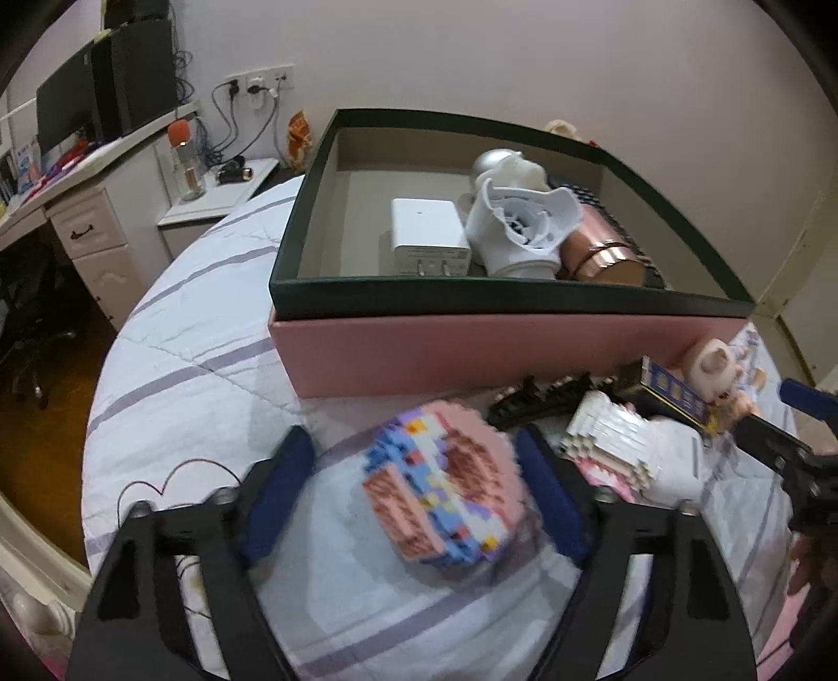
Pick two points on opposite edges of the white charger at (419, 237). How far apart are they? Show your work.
Real span ≈ 3.8 cm
Endpoints: (390, 237), (466, 238)
Span in pixels = sqrt((466 - 390)^2 + (238 - 237)^2) = 76 px
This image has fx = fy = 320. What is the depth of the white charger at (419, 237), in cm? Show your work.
Distance from the camera = focal length * real span / span in pixels = 320 * 3.8 / 76 = 16.0 cm
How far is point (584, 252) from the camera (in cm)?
14.2
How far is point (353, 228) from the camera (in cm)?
19.1
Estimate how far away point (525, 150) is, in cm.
25.6
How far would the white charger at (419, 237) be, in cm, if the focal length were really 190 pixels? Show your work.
Distance from the camera = focal length * real span / span in pixels = 190 * 3.8 / 76 = 9.5 cm
